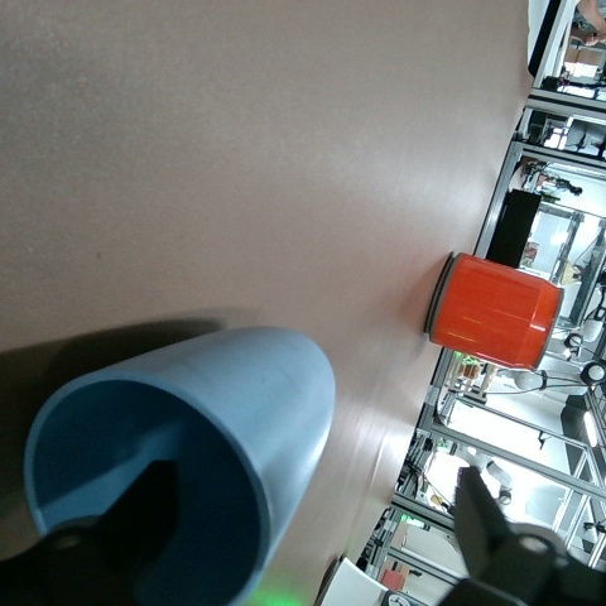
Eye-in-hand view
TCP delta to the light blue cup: 2 centimeters left / 4 centimeters up / 2 centimeters back.
